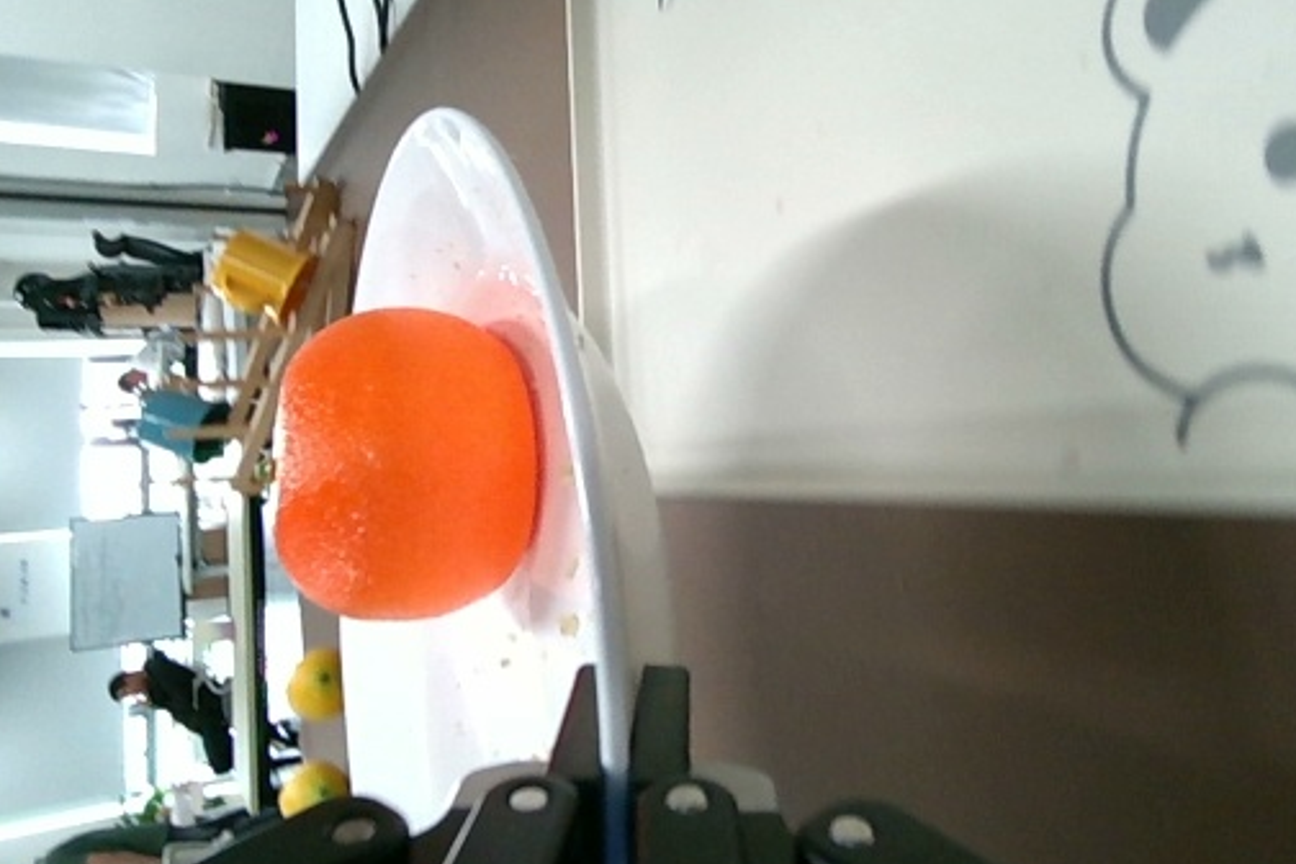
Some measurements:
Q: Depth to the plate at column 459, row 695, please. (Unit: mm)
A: 275 millimetres
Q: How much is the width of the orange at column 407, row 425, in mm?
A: 56 millimetres
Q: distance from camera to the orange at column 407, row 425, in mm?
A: 214 millimetres
